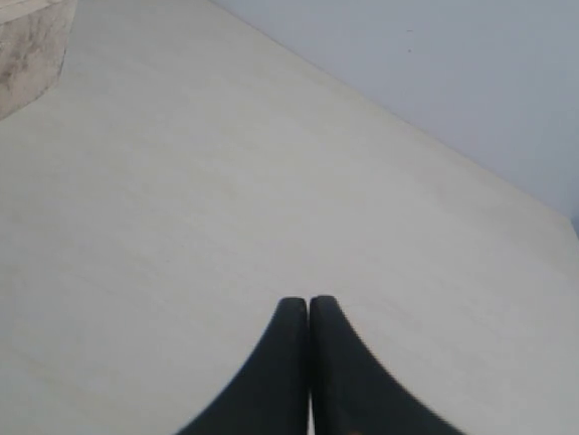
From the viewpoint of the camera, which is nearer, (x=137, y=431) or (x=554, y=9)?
(x=137, y=431)

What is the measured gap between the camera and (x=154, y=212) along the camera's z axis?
1.118 ft

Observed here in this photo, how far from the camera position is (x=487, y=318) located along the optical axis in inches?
17.58

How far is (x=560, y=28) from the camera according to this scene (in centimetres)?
53.6

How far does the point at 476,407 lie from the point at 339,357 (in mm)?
329

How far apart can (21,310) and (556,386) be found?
0.416m

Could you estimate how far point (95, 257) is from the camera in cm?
29.8

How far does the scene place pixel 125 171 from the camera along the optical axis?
0.353 m

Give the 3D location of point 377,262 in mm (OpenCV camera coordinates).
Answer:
(75, 38, 423)

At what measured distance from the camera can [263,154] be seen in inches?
17.62

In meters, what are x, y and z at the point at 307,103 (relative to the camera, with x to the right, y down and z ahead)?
(0.020, -0.128, 0.552)

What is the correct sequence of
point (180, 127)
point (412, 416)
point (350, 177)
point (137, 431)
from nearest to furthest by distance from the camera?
point (412, 416)
point (137, 431)
point (180, 127)
point (350, 177)

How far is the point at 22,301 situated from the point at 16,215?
57 mm

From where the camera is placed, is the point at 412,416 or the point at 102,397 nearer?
the point at 412,416

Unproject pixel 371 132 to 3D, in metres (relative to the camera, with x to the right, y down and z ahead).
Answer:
(0.097, -0.101, 0.583)

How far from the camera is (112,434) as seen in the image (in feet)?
0.793

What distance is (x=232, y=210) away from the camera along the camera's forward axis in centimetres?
37.9

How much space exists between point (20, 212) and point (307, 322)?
0.819ft

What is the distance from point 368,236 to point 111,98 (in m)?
0.245

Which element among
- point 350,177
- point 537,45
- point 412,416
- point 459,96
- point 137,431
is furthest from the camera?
point 459,96

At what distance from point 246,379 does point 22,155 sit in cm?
29.4

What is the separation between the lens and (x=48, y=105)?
35.9 cm

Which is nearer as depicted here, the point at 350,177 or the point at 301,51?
the point at 350,177
